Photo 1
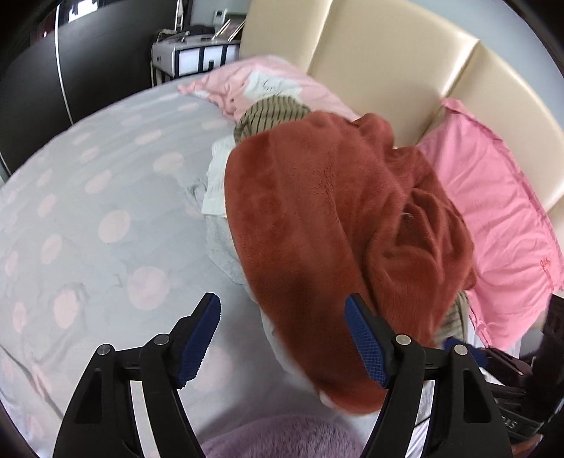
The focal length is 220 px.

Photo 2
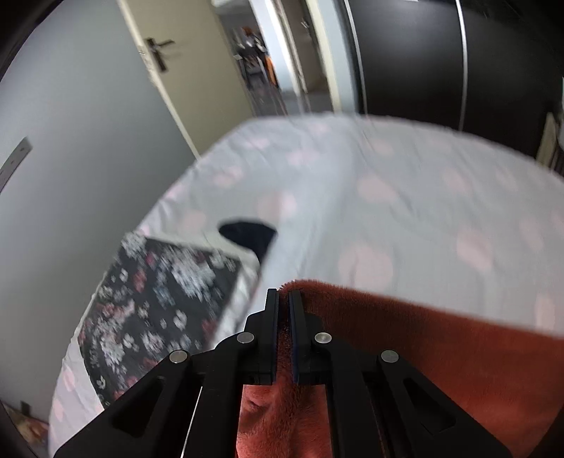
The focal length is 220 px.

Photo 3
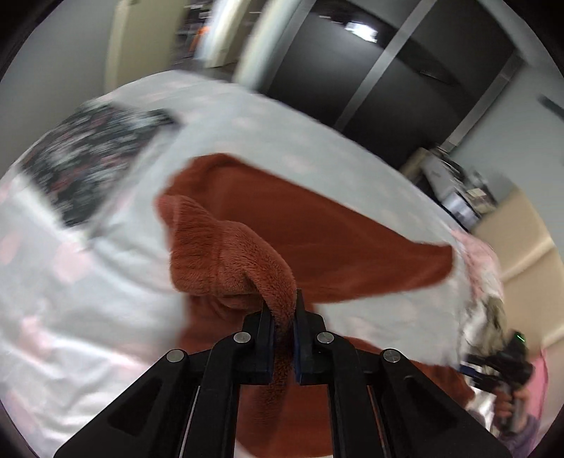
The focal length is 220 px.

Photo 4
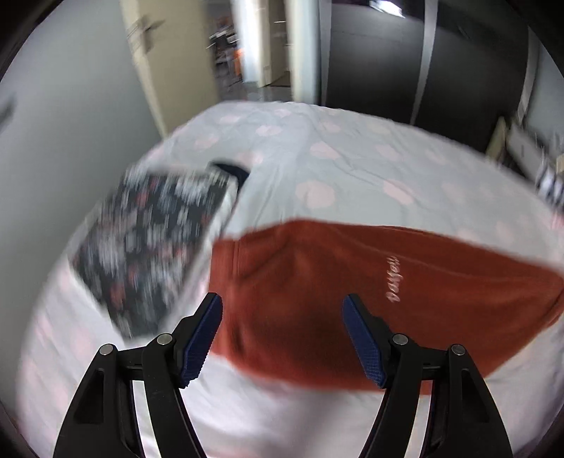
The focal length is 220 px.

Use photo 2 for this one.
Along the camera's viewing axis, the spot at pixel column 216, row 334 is 0.22 meters out.
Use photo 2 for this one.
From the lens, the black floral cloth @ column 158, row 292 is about 0.24 meters away.
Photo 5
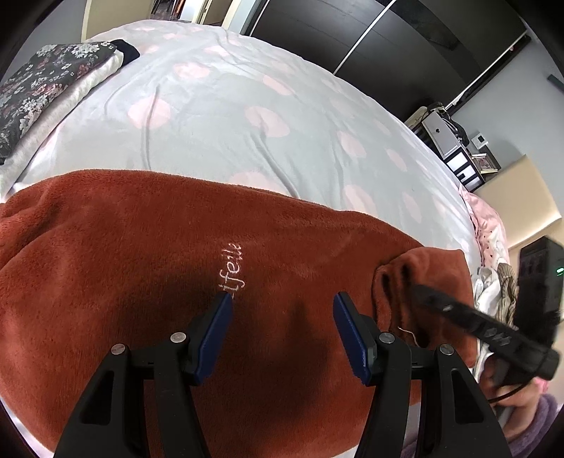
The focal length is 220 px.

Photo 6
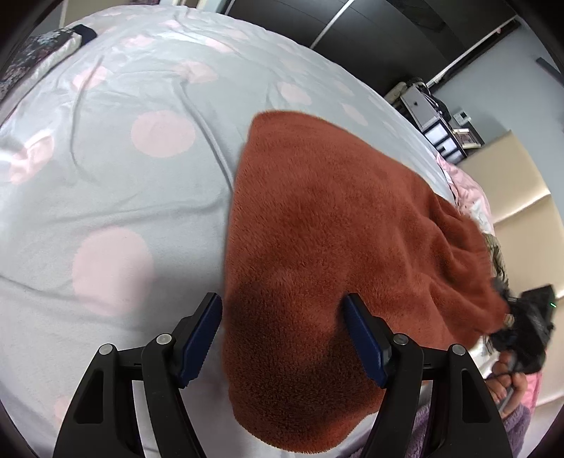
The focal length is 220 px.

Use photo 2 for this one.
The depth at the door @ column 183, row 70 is 0.97 meters.
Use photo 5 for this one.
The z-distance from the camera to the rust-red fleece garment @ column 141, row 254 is 0.12 meters.
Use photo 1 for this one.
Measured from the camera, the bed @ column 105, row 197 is 0.34 meters away.
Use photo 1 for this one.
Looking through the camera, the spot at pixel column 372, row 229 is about 0.21 meters away.
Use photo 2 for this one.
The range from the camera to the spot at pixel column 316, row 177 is 0.40 meters.
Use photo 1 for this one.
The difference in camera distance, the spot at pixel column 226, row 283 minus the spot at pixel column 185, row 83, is -0.31 meters.
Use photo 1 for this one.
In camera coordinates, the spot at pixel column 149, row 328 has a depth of 0.26 meters.
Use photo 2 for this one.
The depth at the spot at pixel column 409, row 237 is 0.27 meters.
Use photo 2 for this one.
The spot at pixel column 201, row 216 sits 0.42 meters from the camera.
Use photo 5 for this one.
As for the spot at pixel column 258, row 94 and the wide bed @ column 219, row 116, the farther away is the spot at pixel column 258, row 94.
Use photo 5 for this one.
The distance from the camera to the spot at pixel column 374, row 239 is 0.22 meters.
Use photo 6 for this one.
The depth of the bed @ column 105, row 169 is 0.15 meters.
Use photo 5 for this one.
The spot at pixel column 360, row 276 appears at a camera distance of 0.19 meters.
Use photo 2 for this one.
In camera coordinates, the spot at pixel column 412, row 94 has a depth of 1.02 meters.
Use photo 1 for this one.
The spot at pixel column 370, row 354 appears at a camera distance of 0.08 meters.
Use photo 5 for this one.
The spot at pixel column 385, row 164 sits 0.41 meters from the camera.
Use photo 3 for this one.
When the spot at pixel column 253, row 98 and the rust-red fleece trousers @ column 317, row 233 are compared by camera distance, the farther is the spot at pixel column 253, row 98.
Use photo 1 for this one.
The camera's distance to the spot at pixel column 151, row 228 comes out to 0.34 meters.
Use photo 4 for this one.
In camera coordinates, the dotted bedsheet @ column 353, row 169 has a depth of 0.42 meters.
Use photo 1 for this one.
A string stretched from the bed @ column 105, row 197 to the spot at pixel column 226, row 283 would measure 0.33 meters.
